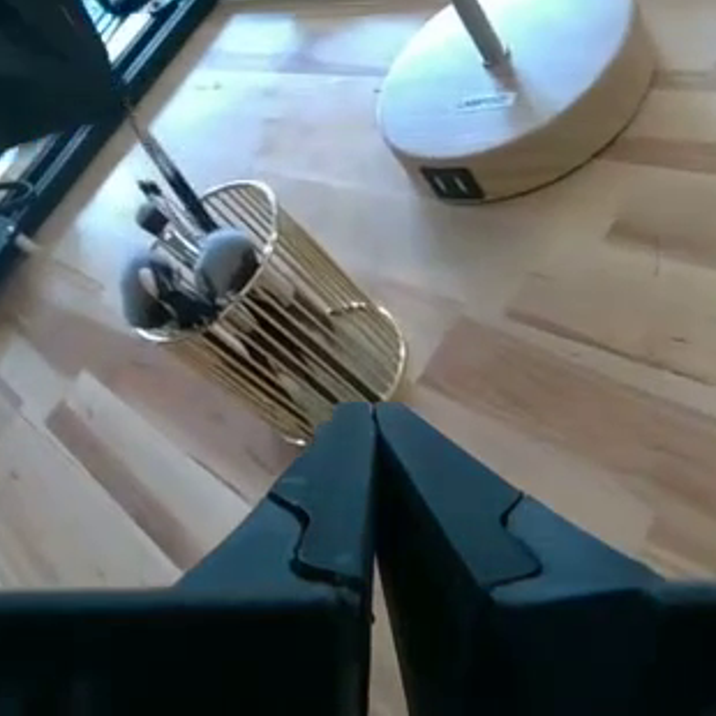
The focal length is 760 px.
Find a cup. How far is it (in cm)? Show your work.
Pixel: (285, 336)
Edge pixels: (231, 392), (327, 256)
Size in pixels = √((327 − 231)² + (392 − 256)²) = 166 px
Physical size ≈ 7.0 cm
Depth = focal length × physical size ÷ size in pixels = 760 × 7.0 ÷ 166 = 32.0 cm
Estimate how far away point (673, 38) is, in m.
0.37
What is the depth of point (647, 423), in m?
0.27
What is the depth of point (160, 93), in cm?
70.0
